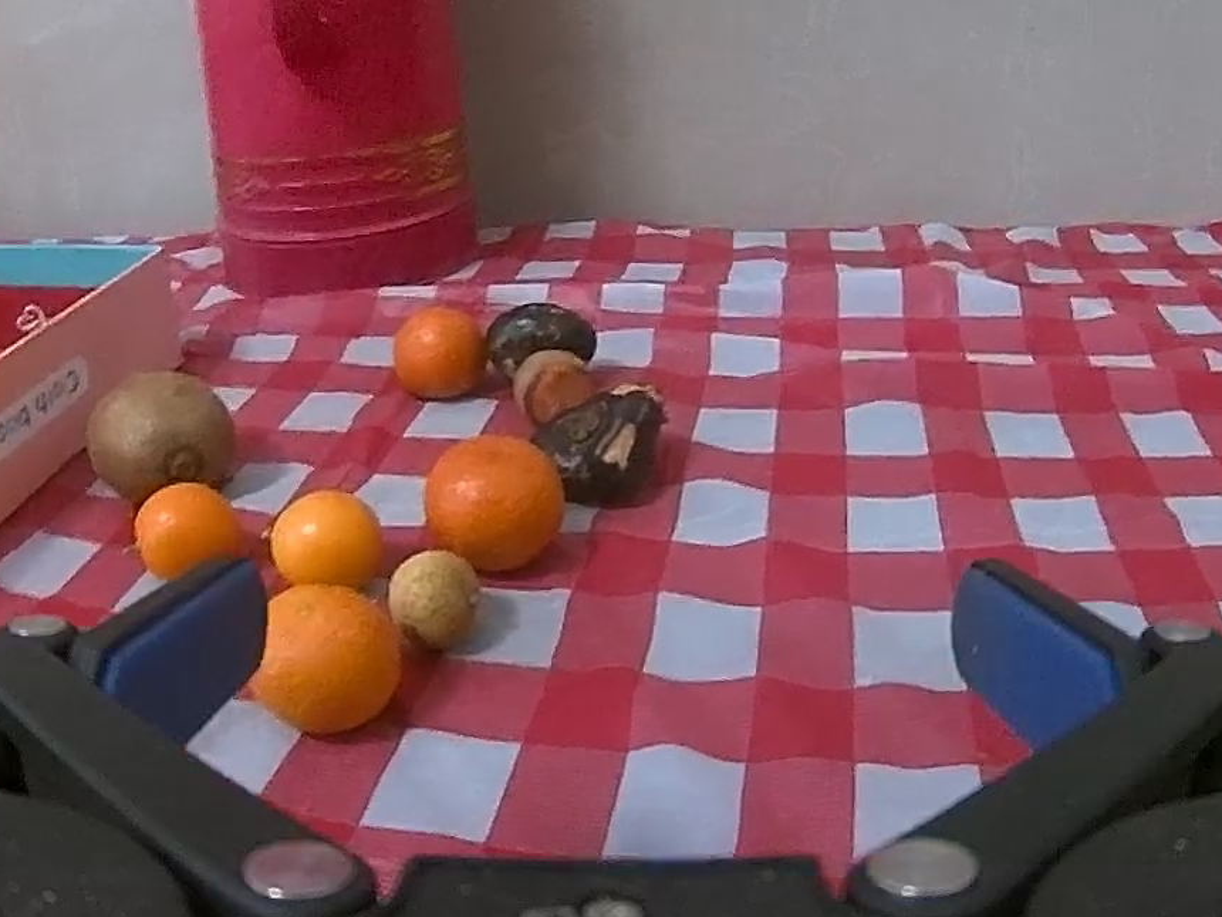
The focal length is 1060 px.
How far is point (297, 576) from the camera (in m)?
0.300
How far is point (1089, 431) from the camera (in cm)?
38.2
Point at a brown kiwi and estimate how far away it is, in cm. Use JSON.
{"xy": [157, 432], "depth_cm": 34.6}
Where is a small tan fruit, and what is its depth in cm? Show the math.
Pixel: (432, 593)
Endpoints: (423, 644), (442, 551)
Apparent size = √((442 - 423)² + (644 - 551)²) = 95 px
True size ≈ 2.7 cm
Distance from the camera = focal length × true size / apparent size = 1060 × 2.7 / 95 = 30.1 cm
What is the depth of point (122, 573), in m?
0.321
